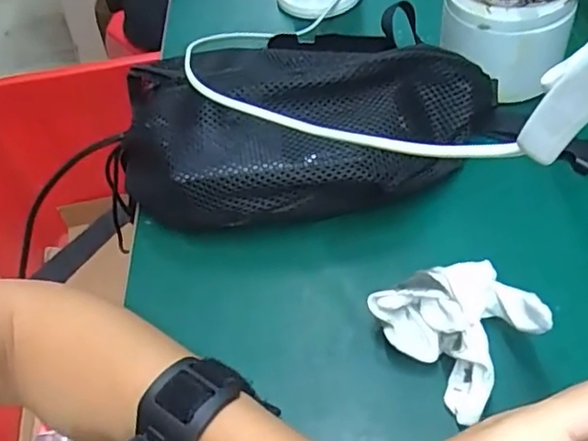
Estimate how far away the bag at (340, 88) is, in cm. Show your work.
Edge pixels: (124, 173), (492, 81)
Actual size ≈ 26.2 cm
Size in pixels = √((492 − 124)² + (173 − 81)²) = 379 px
Focal length ≈ 590 px
Depth = focal length × actual size ÷ size in pixels = 590 × 26.2 ÷ 379 = 40.8 cm
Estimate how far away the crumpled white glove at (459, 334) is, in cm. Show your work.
Edge pixels: (371, 294), (479, 420)
Actual size ≈ 9.0 cm
Size in pixels = √((479 − 371)² + (420 − 294)²) = 166 px
Depth = focal length × actual size ÷ size in pixels = 590 × 9.0 ÷ 166 = 32.0 cm
